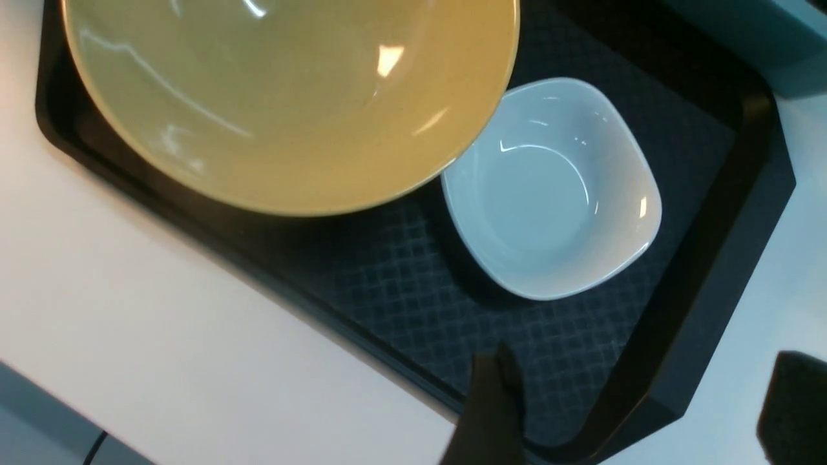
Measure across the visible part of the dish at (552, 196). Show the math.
True size ≈ 13.1 cm
Edge pixels: (463, 239), (635, 141)
Apparent size = √((635 - 463)² + (239 - 141)²) = 198 px
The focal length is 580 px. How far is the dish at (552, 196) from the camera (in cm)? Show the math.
Depth = focal length · true size / apparent size = 580 · 13.1 / 198 = 38.4 cm
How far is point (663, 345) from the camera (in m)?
0.356
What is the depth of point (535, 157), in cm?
38.8
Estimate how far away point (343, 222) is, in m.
0.364
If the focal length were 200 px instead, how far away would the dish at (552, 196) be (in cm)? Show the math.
Depth = focal length · true size / apparent size = 200 · 13.1 / 198 = 13.2 cm
